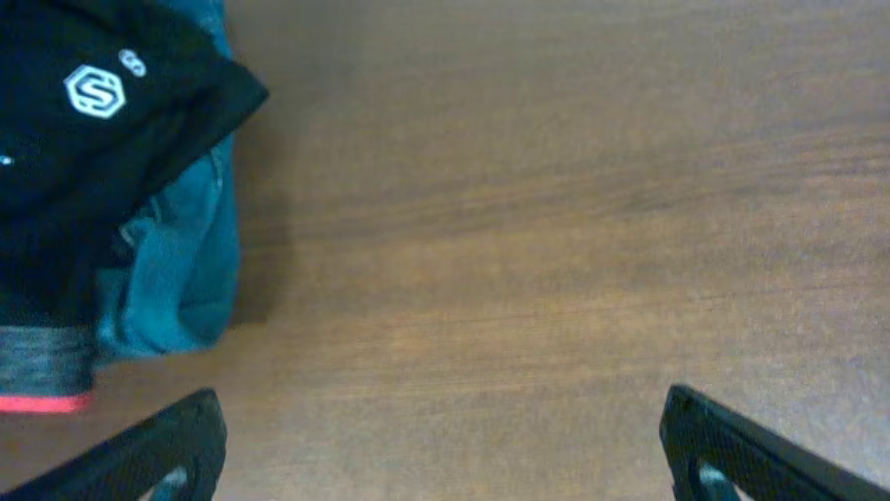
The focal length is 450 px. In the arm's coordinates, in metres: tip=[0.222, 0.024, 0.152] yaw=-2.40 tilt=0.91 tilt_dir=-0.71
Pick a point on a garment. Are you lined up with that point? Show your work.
Garment: pixel (125, 95)
Where the gripper would land, going straight down: (488, 445)
Error right in the picture: about -0.174 m
Error up in the picture: about 0.159 m
Picture right, in the arm's axes = (cos(yaw), sin(yaw)) = (cos(-2.40), sin(-2.40)) = (-0.737, -0.675)
Picture up, in the arm's axes = (-sin(yaw), cos(yaw)) = (0.675, -0.737)
Move = error right * picture right + error up * picture up = -0.174 * (-0.737, -0.675) + 0.159 * (0.675, -0.737) = (0.236, 0.000) m
Goal = tip + move = (0.222, 0.024) + (0.236, 0.000) = (0.458, 0.024) m
Length of the move = sqrt(0.236^2 + 0.000^2) = 0.236 m
Lined up (within 0.02 m)? 0.236 >= 0.02, so no
